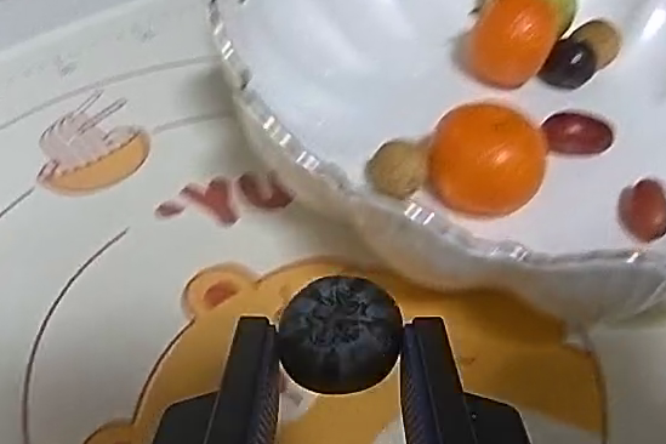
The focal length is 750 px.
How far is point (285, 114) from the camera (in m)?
0.303
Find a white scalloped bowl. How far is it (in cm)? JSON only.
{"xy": [348, 29], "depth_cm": 37.2}
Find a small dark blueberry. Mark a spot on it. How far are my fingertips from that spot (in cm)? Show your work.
Where the fingertips would meet: pixel (337, 344), depth ≈ 13.1 cm
Small dark blueberry: pixel (339, 351), depth ≈ 11.7 cm
Forward = object depth − fingertip depth = 11.7 − 13.1 = -1.4 cm
Right of the fingertips ≈ 0.0 cm
Down from the fingertips ≈ -0.2 cm
Straight-line distance = √(forward² + right² + down²) = √((-1.4)² + 0.0² + (-0.2)²) = 1.4 cm
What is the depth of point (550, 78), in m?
0.361
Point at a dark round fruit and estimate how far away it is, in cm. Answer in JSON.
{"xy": [573, 63], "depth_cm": 35.3}
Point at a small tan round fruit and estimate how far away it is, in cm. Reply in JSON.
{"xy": [393, 166], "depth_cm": 28.7}
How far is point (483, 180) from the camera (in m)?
0.275
